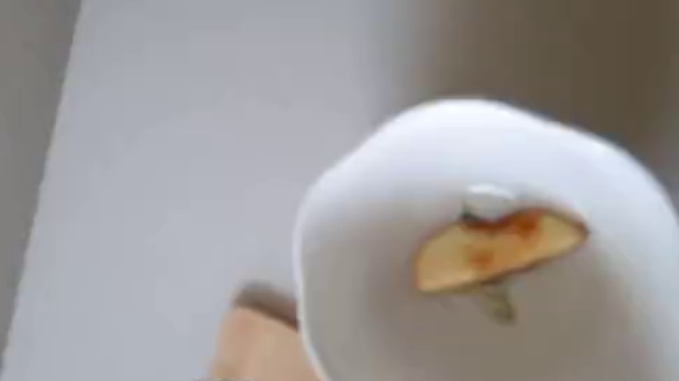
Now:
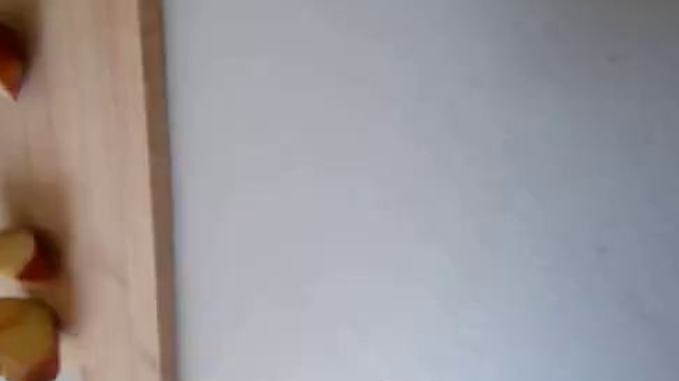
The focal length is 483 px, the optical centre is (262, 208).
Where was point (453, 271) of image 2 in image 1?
out of view
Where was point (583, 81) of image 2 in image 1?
out of view
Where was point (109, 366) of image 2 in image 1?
out of view
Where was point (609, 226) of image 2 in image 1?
out of view
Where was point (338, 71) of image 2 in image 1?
out of view
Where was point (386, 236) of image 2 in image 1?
out of view
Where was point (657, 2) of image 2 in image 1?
out of view
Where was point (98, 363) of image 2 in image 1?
out of view
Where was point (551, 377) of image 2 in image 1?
out of view
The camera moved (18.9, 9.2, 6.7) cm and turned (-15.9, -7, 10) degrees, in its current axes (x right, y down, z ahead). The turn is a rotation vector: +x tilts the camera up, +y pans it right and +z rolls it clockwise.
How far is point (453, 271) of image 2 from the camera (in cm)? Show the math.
Match in image 1: out of view, so can't triangulate
Depth ≈ 13.1 cm
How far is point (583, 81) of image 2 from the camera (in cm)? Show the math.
Match in image 1: out of view, so can't triangulate
Depth ≈ 10.0 cm
